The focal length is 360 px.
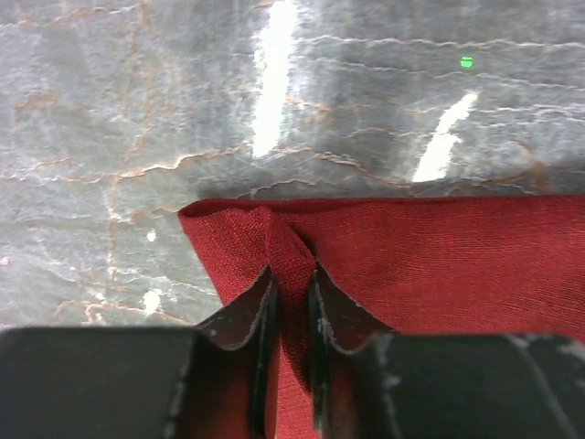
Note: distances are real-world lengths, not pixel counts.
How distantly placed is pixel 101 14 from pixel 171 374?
5.14 inches

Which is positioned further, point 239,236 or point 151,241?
point 151,241

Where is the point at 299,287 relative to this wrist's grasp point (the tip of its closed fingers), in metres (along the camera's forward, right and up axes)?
(-0.026, 0.002, -0.004)

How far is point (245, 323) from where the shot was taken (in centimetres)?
8.2

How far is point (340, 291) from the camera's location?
10.6 cm

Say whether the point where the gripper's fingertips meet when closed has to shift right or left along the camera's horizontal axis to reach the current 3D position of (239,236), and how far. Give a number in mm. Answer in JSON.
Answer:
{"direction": "left", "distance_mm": 21}

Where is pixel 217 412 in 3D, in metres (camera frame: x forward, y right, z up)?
(0.049, -0.011, -0.026)

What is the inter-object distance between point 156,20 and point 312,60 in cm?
5.3

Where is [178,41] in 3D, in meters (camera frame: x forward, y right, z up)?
(0.118, -0.040, 0.060)

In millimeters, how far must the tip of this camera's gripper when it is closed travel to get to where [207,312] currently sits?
69

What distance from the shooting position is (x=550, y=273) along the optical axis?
0.13 metres

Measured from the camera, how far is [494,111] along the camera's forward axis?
0.367ft

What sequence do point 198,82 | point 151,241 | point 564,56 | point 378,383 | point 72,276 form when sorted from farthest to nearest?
point 72,276
point 151,241
point 198,82
point 564,56
point 378,383

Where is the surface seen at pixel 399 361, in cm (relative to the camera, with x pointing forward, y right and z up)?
(3.3, 0.9, -1.3)

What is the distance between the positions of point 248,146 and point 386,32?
0.06m

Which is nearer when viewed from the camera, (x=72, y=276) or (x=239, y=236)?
(x=239, y=236)

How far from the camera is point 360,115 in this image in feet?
0.40

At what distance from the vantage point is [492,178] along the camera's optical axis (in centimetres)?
12.4

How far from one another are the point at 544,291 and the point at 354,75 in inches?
4.25

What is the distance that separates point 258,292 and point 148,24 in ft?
0.31

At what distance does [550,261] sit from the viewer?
0.418 feet

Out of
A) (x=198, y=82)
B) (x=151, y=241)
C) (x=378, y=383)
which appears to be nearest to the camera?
(x=378, y=383)

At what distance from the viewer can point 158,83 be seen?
12.7 cm

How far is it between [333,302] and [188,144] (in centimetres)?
8.4

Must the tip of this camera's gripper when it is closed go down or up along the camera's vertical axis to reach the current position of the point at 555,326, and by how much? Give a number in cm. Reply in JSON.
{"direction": "down", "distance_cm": 2.4}

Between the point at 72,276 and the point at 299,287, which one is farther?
the point at 72,276

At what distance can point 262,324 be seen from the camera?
0.273 feet
